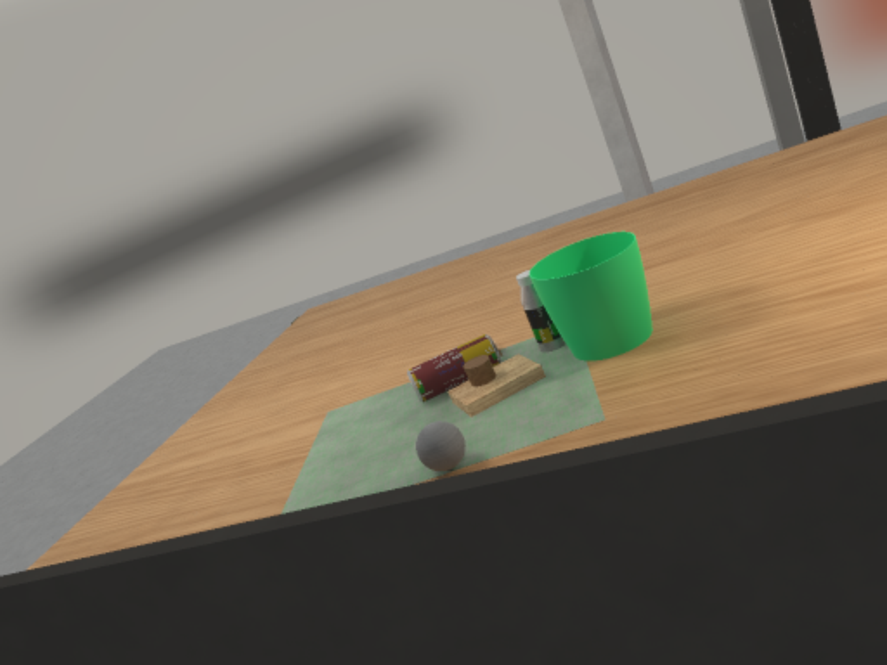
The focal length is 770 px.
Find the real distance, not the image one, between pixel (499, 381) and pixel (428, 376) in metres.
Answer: 0.118
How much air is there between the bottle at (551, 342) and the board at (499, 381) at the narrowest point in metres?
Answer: 0.038
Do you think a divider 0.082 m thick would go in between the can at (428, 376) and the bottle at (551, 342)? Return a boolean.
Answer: false
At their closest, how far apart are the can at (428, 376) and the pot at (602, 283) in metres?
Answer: 0.098
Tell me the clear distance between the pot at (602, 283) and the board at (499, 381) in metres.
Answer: 0.048
